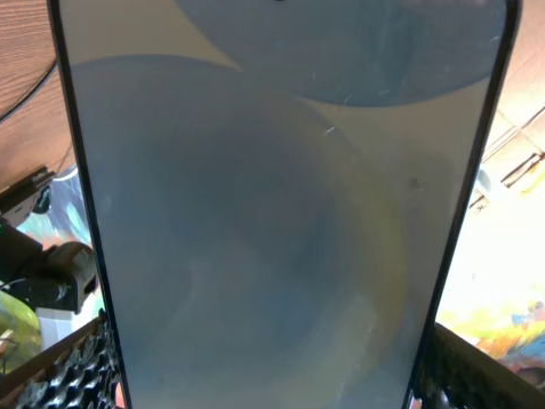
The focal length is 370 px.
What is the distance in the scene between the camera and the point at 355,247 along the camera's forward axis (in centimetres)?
7.6

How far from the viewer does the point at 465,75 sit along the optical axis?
0.208 feet

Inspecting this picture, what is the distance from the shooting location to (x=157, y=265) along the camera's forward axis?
3.17 inches

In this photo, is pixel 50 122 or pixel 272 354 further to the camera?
pixel 50 122

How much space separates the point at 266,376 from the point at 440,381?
0.131 feet

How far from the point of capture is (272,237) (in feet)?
0.253

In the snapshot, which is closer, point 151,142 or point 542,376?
point 151,142

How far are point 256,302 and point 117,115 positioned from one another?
1.90 inches

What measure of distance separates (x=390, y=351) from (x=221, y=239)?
4.7cm

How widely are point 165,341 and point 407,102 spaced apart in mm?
74

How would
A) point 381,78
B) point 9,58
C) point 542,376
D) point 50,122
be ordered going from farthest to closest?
1. point 542,376
2. point 50,122
3. point 9,58
4. point 381,78

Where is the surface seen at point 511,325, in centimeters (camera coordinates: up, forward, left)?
(-36.0, 109.8, -71.3)

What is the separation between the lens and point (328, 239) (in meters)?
0.076

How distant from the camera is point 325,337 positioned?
0.281 feet

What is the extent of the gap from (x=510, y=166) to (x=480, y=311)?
47.7cm

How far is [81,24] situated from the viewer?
0.063 m

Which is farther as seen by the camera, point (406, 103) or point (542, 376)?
point (542, 376)

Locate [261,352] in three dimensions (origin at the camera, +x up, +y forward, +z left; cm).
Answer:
(-3.5, 8.8, 0.3)

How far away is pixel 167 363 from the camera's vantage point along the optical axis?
0.090 meters

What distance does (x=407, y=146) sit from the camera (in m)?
0.069

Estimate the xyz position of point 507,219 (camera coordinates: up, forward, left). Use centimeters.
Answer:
(-3.9, 93.1, -59.4)

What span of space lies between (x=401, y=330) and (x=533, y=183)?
38.78 inches

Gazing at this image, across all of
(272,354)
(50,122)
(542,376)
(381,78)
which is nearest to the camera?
(381,78)
